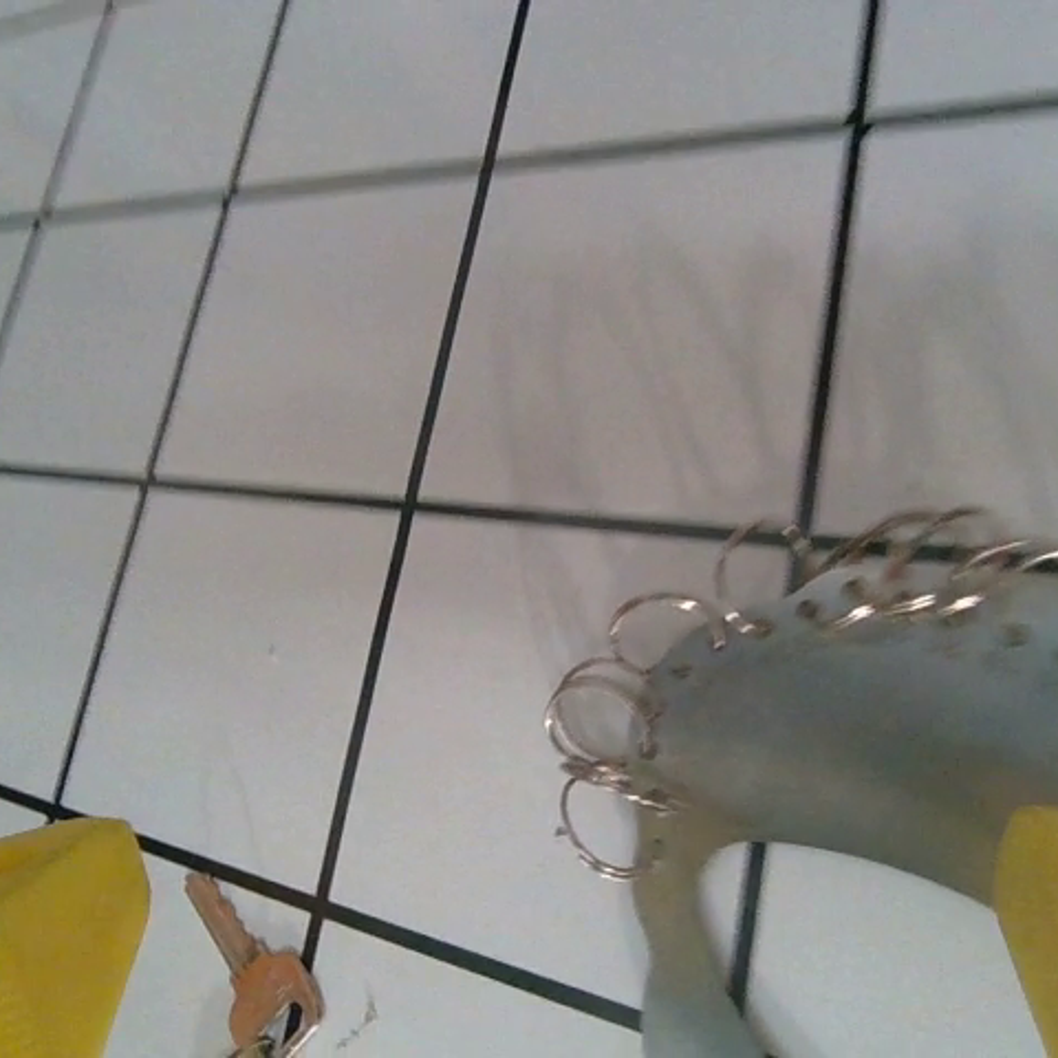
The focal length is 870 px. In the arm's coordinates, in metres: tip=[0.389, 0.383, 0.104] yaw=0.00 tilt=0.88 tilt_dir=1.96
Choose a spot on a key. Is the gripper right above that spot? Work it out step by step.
Key: pixel (272, 981)
Going straight down, the gripper lands at: (757, 846)
Error right in the picture ≈ -0.118 m
Error up in the picture ≈ -0.029 m
Picture right, in the arm's axes = (cos(yaw), sin(yaw)) = (cos(0.00), sin(0.00)) = (1.000, 0.000)
Picture up, in the arm's axes = (-sin(yaw), cos(yaw)) = (0.000, 1.000)
Move = error right × picture right + error up × picture up = -0.118 × (1.000, 0.000) + (-0.029) × (0.000, 1.000) = (-0.118, -0.029) m
Goal = tip + move = (0.389, 0.383) + (-0.118, -0.029) = (0.271, 0.354) m
Length of the move = √((-0.118)² + (-0.029)²) = 0.122 m
Lined up (within 0.02 m)? 0.122 ≥ 0.02, so no
